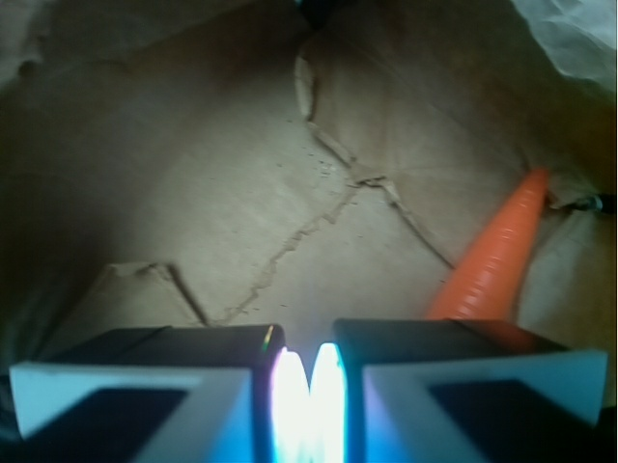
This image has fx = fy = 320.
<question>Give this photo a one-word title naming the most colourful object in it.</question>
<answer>Carrot</answer>
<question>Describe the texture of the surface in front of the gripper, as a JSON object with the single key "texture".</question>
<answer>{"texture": "creased and wrinkled"}</answer>
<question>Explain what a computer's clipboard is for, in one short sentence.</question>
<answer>It temporarily holds copied or cut data so that it can be pasted elsewhere.</answer>
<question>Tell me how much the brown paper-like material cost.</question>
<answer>I can't tell its cost from a photo.</answer>
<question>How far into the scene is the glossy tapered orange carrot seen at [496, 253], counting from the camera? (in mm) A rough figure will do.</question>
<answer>126 millimetres</answer>
